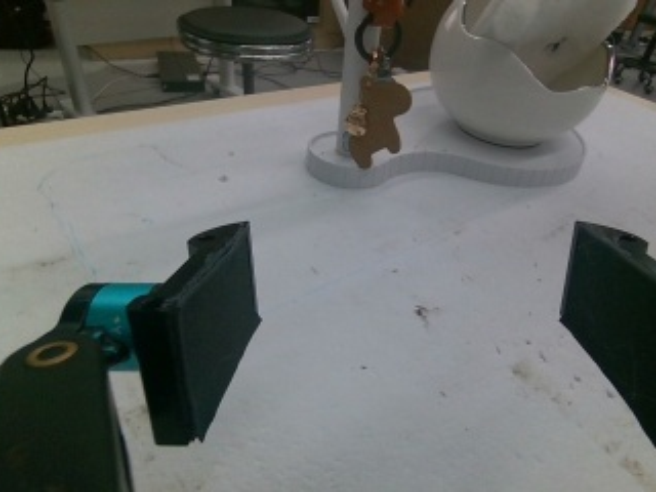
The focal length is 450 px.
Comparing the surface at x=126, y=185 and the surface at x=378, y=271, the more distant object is the surface at x=126, y=185.
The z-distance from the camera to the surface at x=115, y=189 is 27.5 cm.
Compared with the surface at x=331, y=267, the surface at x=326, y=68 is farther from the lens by 229.3 cm.
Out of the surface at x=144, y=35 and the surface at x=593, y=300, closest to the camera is the surface at x=593, y=300.
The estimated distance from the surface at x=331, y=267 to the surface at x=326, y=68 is 250.8 cm.
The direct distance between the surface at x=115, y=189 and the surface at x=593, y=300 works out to 26.2 cm.
